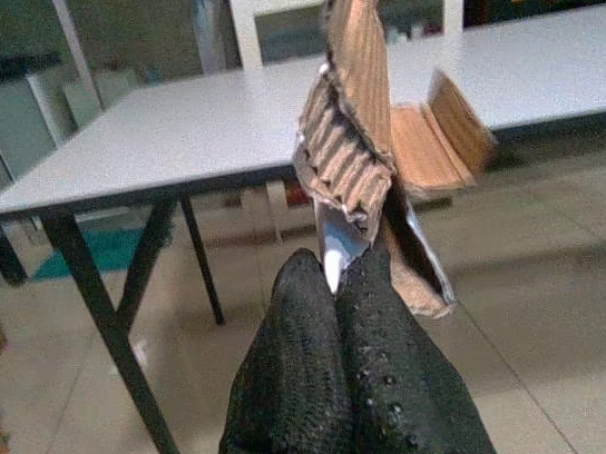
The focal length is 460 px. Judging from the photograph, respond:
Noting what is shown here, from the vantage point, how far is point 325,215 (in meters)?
0.107

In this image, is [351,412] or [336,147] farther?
[336,147]

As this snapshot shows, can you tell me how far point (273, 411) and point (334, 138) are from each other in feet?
0.222

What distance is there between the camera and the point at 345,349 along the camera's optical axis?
6.5 cm

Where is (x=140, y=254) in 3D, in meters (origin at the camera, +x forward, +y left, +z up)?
(0.750, 0.272, -0.046)

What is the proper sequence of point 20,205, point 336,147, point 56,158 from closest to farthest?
point 336,147 → point 20,205 → point 56,158

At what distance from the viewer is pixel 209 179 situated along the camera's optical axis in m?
0.495

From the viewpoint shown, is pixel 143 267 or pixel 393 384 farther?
pixel 143 267

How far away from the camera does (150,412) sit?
708 millimetres

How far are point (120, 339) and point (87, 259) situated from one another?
0.457ft

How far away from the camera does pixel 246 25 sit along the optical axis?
1337mm

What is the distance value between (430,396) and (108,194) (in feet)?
1.637

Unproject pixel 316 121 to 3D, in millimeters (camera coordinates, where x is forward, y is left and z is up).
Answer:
(109, -3, 25)

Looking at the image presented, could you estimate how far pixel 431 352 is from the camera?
0.067 meters

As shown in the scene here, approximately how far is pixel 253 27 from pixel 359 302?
4.628ft

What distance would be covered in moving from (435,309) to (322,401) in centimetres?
7.4

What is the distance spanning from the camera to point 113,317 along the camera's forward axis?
63.1 cm

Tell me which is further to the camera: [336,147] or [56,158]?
[56,158]

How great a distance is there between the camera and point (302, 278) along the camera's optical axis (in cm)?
8.2

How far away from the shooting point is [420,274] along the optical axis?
0.383 ft

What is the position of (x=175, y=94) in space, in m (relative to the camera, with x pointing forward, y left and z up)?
(0.856, 0.242, 0.252)

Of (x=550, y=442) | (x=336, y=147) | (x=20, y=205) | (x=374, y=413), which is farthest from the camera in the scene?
(x=550, y=442)

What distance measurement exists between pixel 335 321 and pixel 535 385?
3.512 ft
